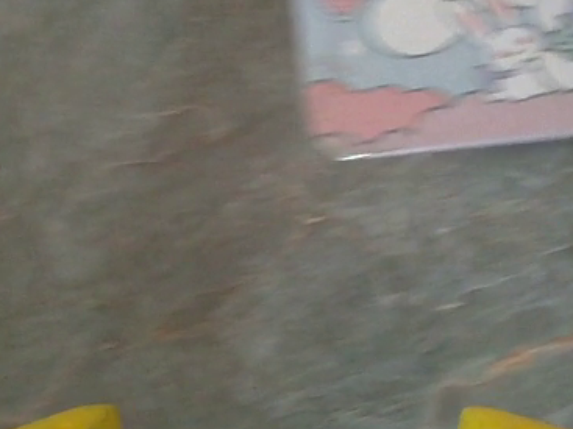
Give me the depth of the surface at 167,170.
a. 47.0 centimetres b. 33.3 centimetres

b.

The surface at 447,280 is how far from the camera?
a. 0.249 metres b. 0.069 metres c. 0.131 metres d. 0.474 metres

a.

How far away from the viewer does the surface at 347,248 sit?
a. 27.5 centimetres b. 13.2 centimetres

a.

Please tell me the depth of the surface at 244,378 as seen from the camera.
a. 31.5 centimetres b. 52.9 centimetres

a.

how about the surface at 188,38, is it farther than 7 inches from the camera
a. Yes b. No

a.

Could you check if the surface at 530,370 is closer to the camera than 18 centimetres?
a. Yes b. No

b.

